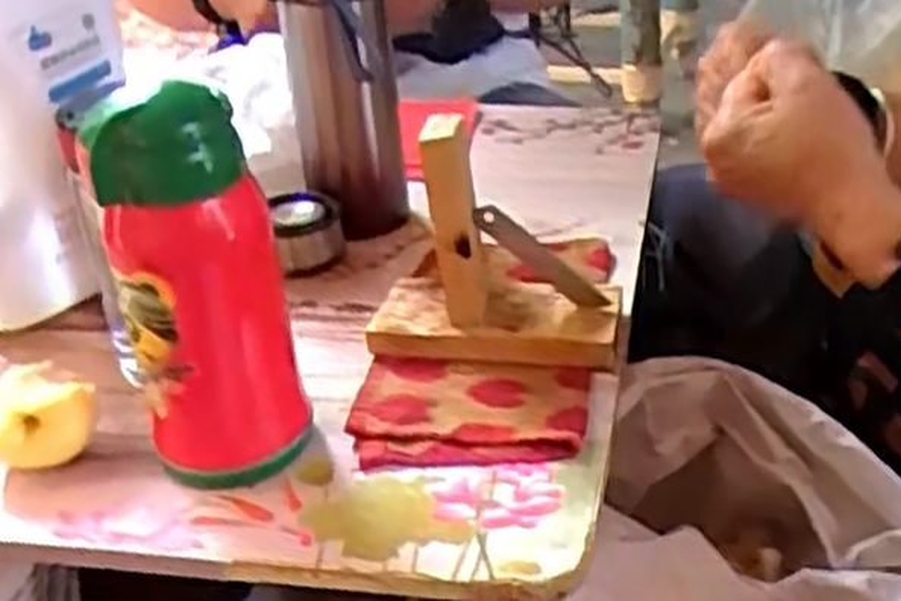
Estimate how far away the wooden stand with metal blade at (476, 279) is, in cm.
66.3
